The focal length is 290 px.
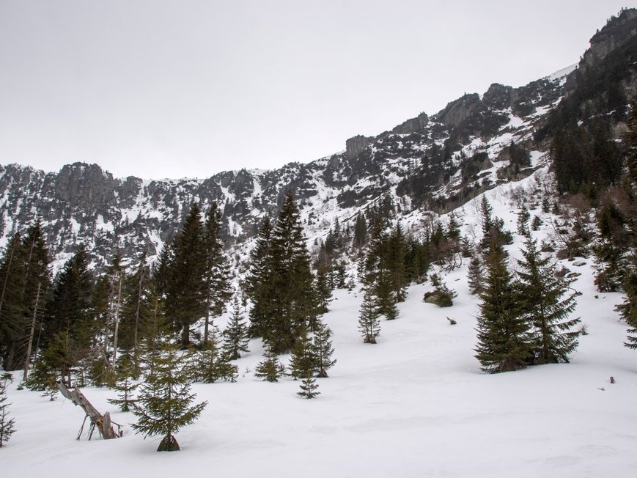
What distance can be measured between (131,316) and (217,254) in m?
9.17

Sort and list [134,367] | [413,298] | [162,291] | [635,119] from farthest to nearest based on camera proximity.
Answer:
[413,298] > [162,291] > [635,119] > [134,367]

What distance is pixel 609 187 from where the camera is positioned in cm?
5342

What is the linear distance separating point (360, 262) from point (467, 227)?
24796 millimetres

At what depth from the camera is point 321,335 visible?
1748 cm

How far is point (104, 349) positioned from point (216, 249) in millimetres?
11604

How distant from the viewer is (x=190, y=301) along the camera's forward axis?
89.0 ft

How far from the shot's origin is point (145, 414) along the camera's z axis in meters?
6.78

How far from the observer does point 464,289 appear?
37.8 m

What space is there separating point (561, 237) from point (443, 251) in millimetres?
15472

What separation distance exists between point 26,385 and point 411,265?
45578 millimetres

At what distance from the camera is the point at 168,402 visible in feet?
21.4

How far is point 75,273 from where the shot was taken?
32.7 metres

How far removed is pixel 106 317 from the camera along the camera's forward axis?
24961 millimetres

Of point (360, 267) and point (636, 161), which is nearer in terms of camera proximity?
point (636, 161)

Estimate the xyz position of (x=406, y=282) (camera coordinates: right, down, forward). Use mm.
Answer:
(12278, 6159, 42181)

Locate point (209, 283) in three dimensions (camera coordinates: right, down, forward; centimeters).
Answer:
(-1024, 413, 2694)

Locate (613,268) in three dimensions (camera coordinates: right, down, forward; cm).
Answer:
(2386, 241, 2507)

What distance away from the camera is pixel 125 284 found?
25.3m

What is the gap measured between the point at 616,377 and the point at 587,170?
2794 inches

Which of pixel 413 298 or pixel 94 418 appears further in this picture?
pixel 413 298

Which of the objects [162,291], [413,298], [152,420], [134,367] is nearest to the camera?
[152,420]
